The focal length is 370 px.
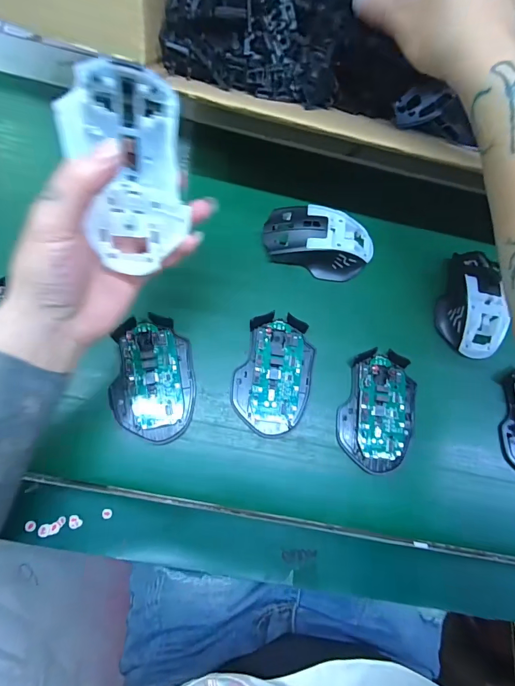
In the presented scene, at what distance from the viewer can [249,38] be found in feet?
1.073

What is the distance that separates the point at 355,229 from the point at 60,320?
29.7 cm

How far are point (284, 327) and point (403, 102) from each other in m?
0.230

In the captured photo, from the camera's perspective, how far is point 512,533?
337 millimetres

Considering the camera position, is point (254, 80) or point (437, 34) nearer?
point (437, 34)

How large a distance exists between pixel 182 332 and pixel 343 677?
1.029 feet

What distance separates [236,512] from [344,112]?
0.396 m

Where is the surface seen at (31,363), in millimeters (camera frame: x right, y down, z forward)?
(-140, 14, 240)

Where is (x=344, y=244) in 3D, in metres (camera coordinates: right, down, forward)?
(0.090, -0.098, 0.384)

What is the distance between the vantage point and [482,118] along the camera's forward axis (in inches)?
9.73

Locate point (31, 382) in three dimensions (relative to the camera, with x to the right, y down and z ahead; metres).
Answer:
(-0.143, 0.027, 0.245)

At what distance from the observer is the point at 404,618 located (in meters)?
0.404

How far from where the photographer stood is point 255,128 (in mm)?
464

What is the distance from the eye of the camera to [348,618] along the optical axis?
0.409 metres

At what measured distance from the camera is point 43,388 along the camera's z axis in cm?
25.1

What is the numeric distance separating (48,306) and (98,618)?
54.3cm

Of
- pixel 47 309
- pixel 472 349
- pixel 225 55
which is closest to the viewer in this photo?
pixel 47 309

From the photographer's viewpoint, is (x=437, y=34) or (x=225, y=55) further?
(x=225, y=55)

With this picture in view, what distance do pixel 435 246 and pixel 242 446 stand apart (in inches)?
11.73

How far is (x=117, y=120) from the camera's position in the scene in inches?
9.84

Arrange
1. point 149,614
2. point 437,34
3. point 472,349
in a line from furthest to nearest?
point 149,614, point 472,349, point 437,34

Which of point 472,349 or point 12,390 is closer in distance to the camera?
point 12,390

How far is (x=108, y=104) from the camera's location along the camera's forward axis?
0.793 ft
